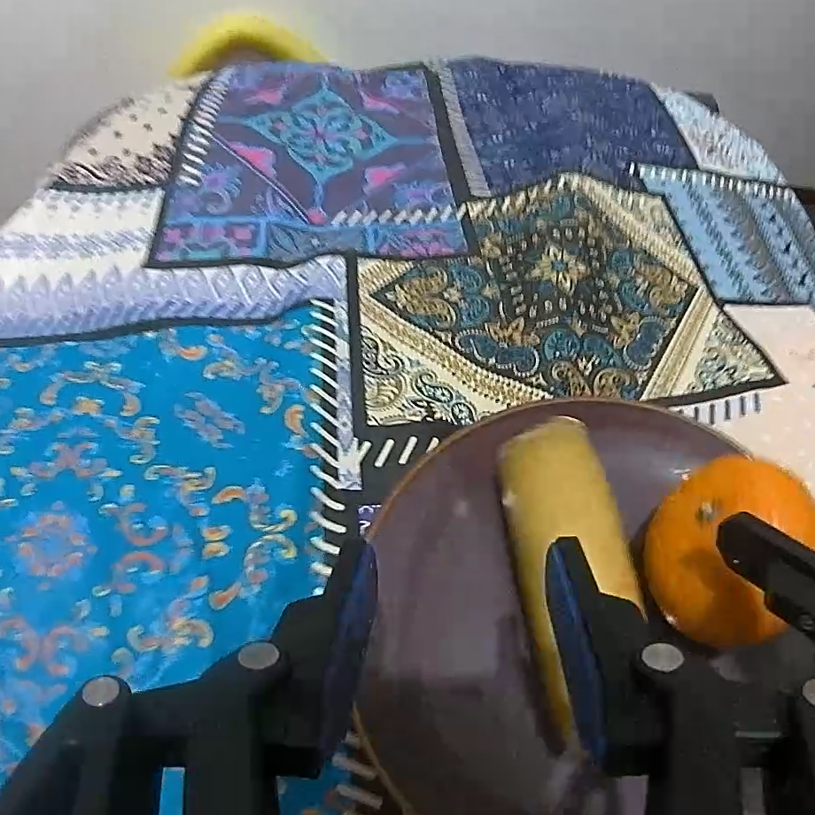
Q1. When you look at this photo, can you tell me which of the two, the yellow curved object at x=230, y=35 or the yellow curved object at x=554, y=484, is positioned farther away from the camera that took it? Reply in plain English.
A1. Looks like the yellow curved object at x=230, y=35.

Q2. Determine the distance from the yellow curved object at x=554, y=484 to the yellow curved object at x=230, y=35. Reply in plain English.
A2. Roughly 1109 millimeters in a straight line.

